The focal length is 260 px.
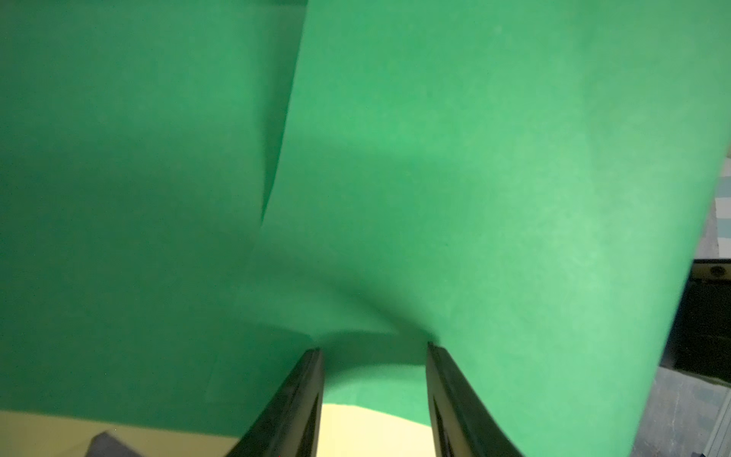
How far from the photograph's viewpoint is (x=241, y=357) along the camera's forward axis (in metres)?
0.097

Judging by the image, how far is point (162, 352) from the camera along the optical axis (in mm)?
89

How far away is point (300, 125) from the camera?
0.086 meters

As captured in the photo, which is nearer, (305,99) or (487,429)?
(487,429)

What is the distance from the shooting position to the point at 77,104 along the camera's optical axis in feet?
0.252

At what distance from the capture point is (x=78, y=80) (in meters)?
0.076

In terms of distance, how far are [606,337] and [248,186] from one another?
0.136m

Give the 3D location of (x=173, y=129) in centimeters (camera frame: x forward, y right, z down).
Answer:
(8.5, -6.5, -2.9)

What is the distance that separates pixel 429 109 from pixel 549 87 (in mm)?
35

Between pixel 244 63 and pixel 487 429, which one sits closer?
pixel 487 429

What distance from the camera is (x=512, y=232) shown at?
0.086 meters

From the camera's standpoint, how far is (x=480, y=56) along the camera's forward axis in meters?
0.078

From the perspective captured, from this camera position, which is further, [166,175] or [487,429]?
[166,175]

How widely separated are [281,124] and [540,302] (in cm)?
10.8

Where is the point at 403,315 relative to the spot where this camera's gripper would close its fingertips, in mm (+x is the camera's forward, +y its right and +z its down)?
(11, 14, -14)

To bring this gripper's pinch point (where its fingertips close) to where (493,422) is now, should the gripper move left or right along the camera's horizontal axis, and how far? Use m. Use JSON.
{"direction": "right", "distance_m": 0.030}

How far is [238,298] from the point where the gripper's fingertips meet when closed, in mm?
54

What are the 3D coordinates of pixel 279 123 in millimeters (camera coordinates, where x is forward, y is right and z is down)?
(87, -31, -31)

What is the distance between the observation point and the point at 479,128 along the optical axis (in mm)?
80

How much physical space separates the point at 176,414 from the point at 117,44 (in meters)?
0.115

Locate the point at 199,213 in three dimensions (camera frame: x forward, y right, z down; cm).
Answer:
(8.9, -5.9, -0.3)

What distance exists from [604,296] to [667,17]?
0.081 meters

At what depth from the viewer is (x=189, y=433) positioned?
0.090 meters

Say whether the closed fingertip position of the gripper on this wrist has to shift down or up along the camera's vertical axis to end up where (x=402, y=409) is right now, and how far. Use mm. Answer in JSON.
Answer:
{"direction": "down", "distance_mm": 28}

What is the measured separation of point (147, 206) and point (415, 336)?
10.9 centimetres
